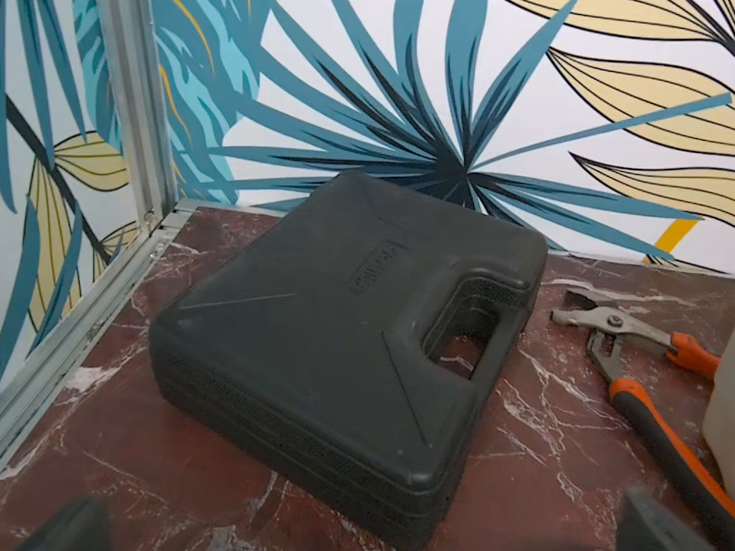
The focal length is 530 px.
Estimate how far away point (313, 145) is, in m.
0.522
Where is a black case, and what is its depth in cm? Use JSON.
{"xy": [292, 350], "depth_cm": 29.2}
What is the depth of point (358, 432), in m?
0.254
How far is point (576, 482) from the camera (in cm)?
30.9
